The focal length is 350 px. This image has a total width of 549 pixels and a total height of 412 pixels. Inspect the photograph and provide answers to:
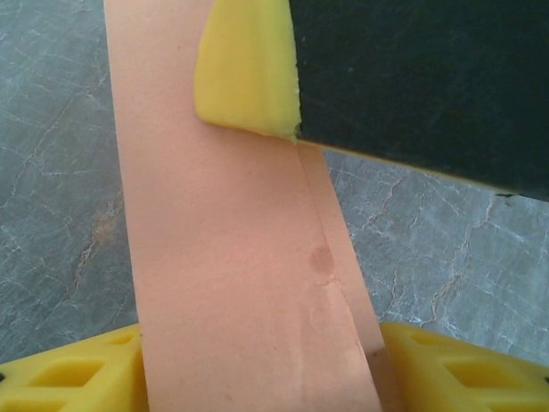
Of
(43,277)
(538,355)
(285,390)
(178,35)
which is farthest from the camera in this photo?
(538,355)

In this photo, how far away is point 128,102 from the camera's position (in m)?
0.083

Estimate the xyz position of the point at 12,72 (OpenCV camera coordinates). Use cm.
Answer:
(-15.4, -7.8, 20.1)

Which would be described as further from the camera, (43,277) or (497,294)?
(497,294)

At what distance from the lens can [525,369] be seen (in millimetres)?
66

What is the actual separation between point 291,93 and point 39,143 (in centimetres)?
18.9

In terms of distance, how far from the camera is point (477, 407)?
0.181 ft

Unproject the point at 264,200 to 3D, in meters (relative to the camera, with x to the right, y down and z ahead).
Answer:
(-0.002, -0.001, 0.072)

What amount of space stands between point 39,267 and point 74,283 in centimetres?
1.8

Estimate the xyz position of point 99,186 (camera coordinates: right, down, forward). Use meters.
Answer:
(-0.093, -0.010, 0.183)

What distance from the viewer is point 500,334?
188mm

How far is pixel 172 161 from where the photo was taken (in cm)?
7.7

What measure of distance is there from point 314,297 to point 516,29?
0.049 meters

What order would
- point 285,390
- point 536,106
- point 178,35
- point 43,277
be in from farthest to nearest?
point 43,277 → point 178,35 → point 285,390 → point 536,106

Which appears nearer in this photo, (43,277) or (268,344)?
(268,344)

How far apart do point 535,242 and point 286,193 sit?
0.214m

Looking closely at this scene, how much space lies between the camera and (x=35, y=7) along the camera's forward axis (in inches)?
8.79

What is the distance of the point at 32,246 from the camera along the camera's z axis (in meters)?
0.166

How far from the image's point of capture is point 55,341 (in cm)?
15.2

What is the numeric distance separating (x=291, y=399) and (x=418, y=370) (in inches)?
1.04

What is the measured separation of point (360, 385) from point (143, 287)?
0.044 meters

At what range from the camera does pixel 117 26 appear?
0.298 ft

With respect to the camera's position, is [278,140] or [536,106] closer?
[536,106]
